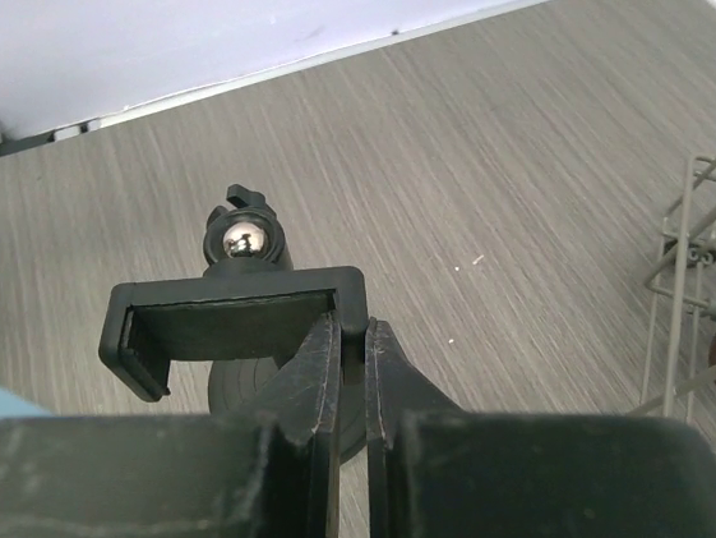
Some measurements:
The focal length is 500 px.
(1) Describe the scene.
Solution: A dark two-fingered gripper is closed around one side of a black bracket-shaped holder, which has a shiny metal ball behind it and a round black base below. They are over a grey-brown surface with a wood-like grain. A pale wall or panel runs along the top, and part of a wire rack shows on the right.
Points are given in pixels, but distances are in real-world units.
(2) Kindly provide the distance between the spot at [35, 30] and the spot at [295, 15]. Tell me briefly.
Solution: They're about 9.1 inches apart.
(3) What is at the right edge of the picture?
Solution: It is a rack made of light grey metal wire.
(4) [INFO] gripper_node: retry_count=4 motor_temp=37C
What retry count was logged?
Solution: 4 retries
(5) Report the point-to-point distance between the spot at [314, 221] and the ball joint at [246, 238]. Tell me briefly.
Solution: Best guess: 8.7 inches.
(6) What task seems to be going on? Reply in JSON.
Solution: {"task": "gripping a black clamp-like holder on a stand"}
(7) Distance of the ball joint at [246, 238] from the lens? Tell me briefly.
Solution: 6.4 inches or so.
